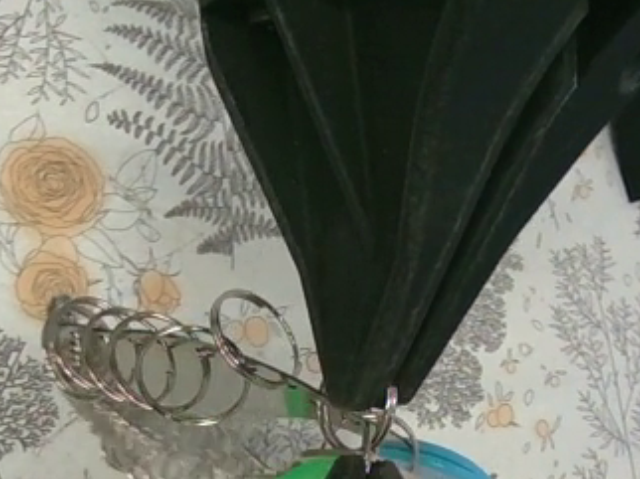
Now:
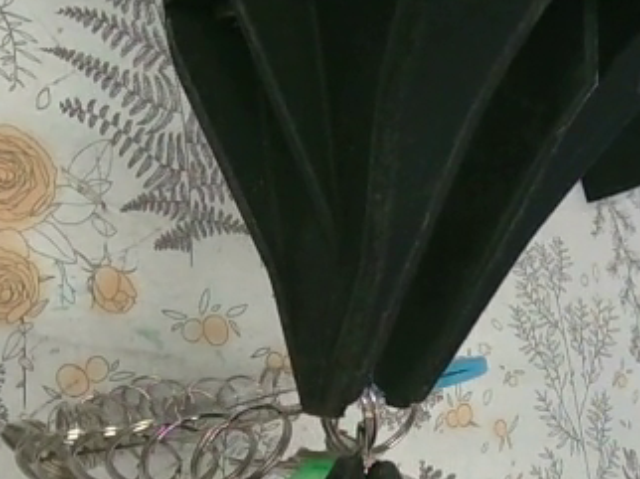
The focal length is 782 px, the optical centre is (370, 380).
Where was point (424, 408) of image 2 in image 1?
[464, 408]
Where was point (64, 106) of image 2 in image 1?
[111, 118]
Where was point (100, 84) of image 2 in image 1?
[145, 97]
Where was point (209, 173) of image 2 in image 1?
[250, 180]
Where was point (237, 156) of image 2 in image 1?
moved
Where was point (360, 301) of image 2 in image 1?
moved
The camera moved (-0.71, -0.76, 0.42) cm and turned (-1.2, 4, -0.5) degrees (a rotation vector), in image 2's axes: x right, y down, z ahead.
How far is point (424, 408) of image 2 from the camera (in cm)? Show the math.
In image 1: (464, 408)
Lens distortion: small
Without the rotation = (464, 408) rotated by (1.2, -4, 0.5) degrees = (409, 392)
Shift in y = 392 - 408 = -16 px
Pixels from centre = 392 - 380 = 12 px
Depth = (focal length · move down - pixels from centre · move ahead) / shift = (782 · (-0.76) - 12 · 0.42) / (-16) = (-594.32 - 5.04) / (-16) = -599.36 / (-16) = 37.5 cm
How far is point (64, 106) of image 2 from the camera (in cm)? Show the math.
In image 1: (111, 118)
Lens distortion: small
Without the rotation = (111, 118) rotated by (1.2, -4, 0.5) degrees = (49, 90)
Shift in y = 90 - 106 = -16 px
Pixels from centre = 90 - 380 = -290 px
Depth = (focal length · move down - pixels from centre · move ahead) / shift = (782 · (-0.76) - (-290) · 0.42) / (-16) = (-594.32 - (-121.8)) / (-16) = -472.52 / (-16) = 29.5 cm
